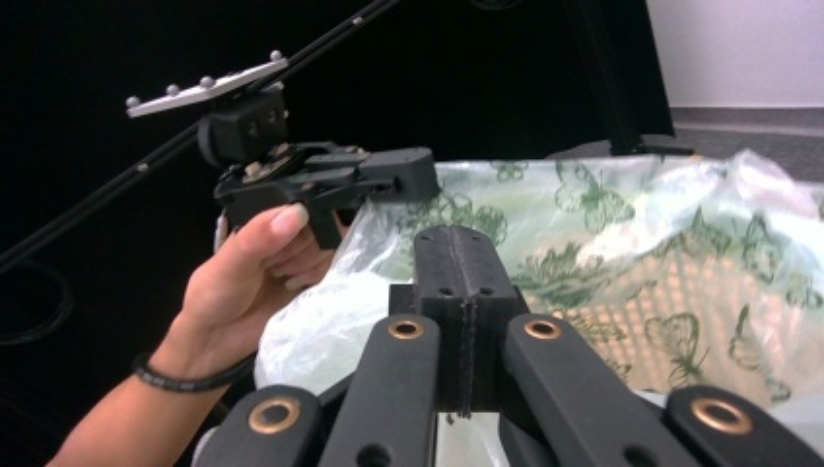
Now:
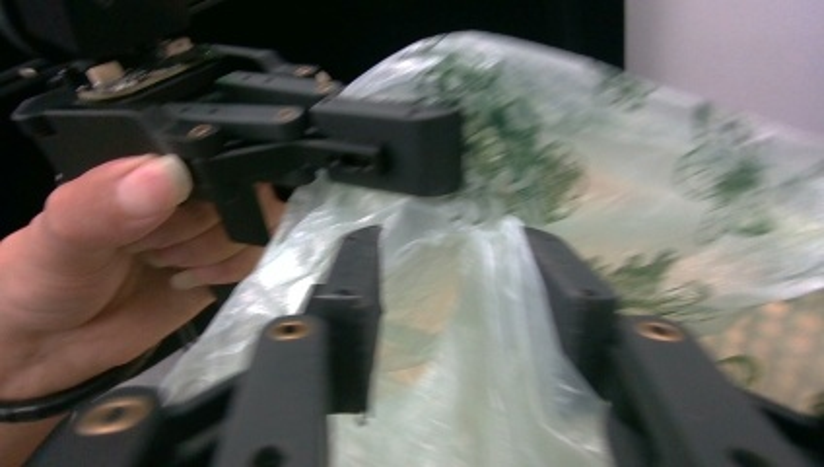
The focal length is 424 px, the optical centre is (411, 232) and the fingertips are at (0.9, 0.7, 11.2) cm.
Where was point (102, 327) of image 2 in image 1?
[248, 320]
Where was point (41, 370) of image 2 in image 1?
[213, 354]
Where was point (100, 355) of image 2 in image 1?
[246, 341]
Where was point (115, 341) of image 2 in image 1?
[254, 330]
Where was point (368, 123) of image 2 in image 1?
[386, 168]
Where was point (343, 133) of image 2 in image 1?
[375, 175]
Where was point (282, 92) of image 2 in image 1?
[342, 161]
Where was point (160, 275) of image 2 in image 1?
[278, 282]
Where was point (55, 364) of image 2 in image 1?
[221, 350]
